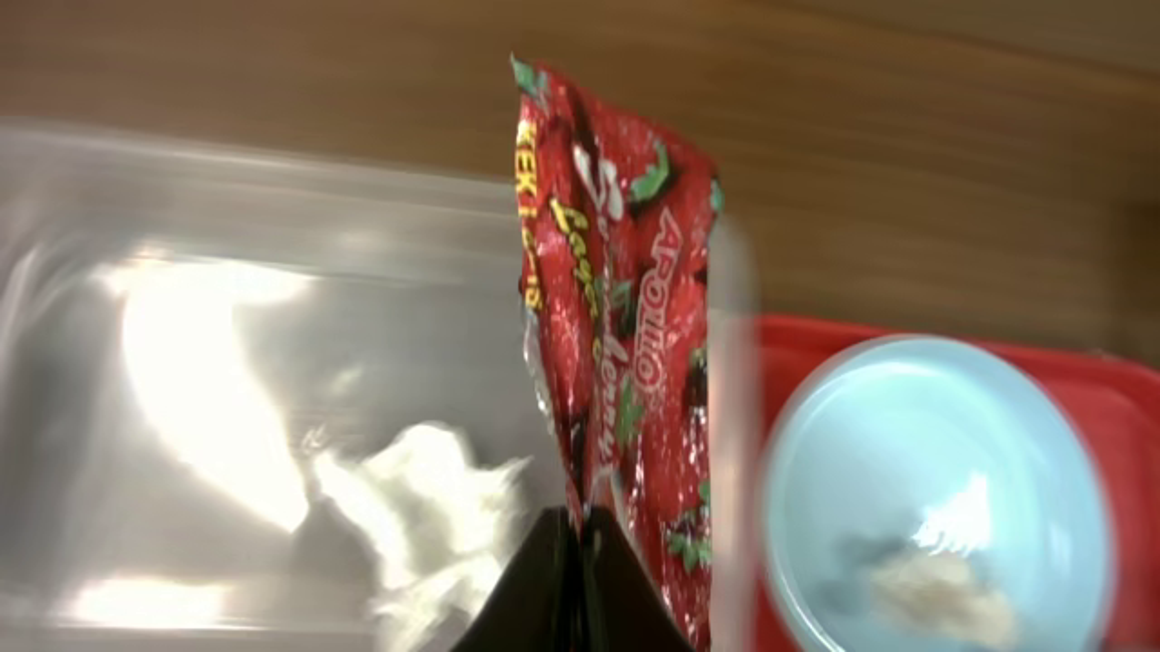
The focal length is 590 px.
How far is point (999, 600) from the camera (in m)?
0.30
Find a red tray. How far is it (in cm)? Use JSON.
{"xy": [1106, 388], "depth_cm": 33.6}
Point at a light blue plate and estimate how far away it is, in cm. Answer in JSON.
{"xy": [928, 455], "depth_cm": 31.1}
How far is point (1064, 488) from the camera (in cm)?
30.2
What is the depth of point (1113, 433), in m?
0.33
